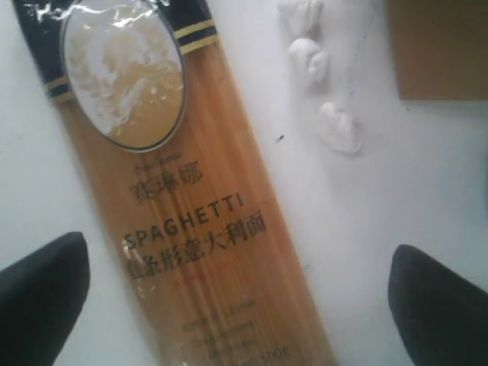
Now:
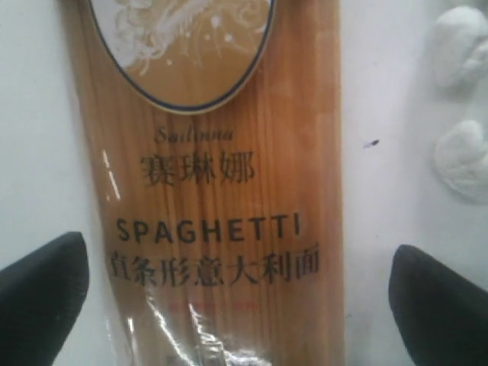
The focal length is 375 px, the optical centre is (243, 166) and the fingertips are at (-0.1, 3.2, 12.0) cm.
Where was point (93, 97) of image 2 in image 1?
[91, 160]
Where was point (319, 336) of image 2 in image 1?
[281, 273]
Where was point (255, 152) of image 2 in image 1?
[199, 159]
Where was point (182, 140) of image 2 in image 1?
[152, 167]
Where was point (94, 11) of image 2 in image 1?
[81, 106]
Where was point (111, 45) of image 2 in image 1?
[96, 123]
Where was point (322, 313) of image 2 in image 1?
[279, 257]
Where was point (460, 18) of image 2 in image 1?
[297, 45]
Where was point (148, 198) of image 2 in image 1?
[140, 213]
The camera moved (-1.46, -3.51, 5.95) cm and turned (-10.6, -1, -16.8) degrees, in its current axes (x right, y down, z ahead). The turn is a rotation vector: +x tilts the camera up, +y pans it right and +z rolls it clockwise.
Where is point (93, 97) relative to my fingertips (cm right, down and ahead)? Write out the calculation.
In image 1: (91, 160)
Lens distortion: small
Without the rotation = (91, 160) rotated by (10.6, 1, 16.8) degrees = (113, 47)
Parallax in y = 47 − 97 = -50 px
Pixels from centre = 47 − 166 = -119 px
Depth = (focal length × move down − pixels from centre × move ahead) ÷ parallax = (375 × (-3.51) − (-119) × 5.95) ÷ (-50) = (-1316.25 − (-708.05)) ÷ (-50) = -608.2 ÷ (-50) = 12.2 cm
Right of the camera = (x − centre x) × depth ÷ focal length = (93 − 243) × 12.2 ÷ 375 = -4.9 cm
Down from the camera = (y − centre y) × depth ÷ focal length = (97 − 166) × 12.2 ÷ 375 = -2.2 cm
Offset = (right, down, depth) − fingertips = (-4.9, -2.2, 12.2) − (-0.1, 3.2, 12.0) = (-4.8, -5.4, 0.2) cm
Between the fingers? no
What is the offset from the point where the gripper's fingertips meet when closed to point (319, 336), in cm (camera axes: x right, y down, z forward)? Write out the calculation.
In image 1: (281, 273)
Lens distortion: small
Without the rotation = (281, 273) rotated by (10.6, 1, 16.8) degrees = (265, 209)
Parallax in y = 209 − 336 = -127 px
Pixels from centre = 209 − 166 = 43 px
Depth = (focal length × move down − pixels from centre × move ahead) ÷ parallax = (375 × (-3.51) − 43 × 5.95) ÷ (-127) = (-1316.25 − 255.85) ÷ (-127) = -1572.1 ÷ (-127) = 12.4 cm
Right of the camera = (x − centre x) × depth ÷ focal length = (319 − 243) × 12.4 ÷ 375 = 2.5 cm
Down from the camera = (y − centre y) × depth ÷ focal length = (336 − 166) × 12.4 ÷ 375 = 5.6 cm
Offset = (right, down, depth) − fingertips = (2.5, 5.6, 12.4) − (-0.1, 3.2, 12.0) = (2.6, 2.4, 0.4) cm
Between the fingers? no
